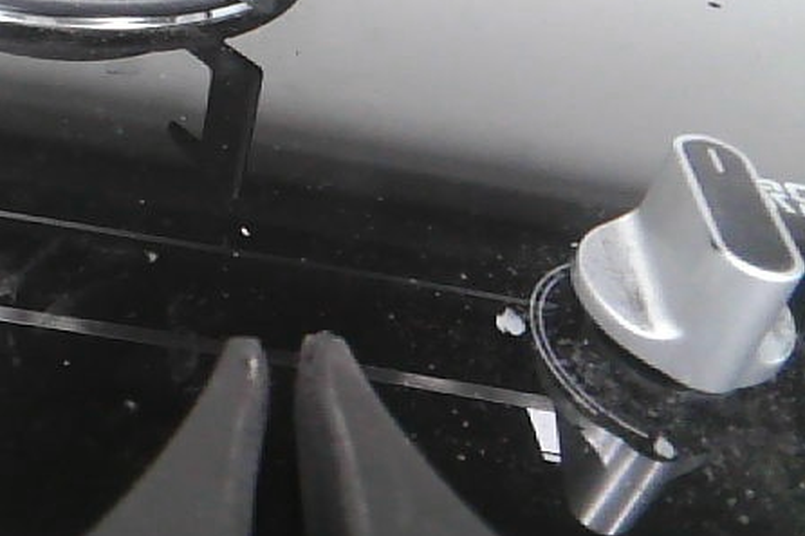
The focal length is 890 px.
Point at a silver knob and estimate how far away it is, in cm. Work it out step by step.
Pixel: (690, 277)
Opposite edges: (634, 354), (772, 206)
Span in the image = sqrt((772 - 634)^2 + (354 - 206)^2) = 202 px
True span: about 3.7 cm
Distance from the camera = focal length * true span / span in the image = 890 * 3.7 / 202 = 16.3 cm
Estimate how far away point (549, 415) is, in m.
0.165
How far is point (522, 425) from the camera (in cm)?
16.2
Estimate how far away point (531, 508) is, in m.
0.148
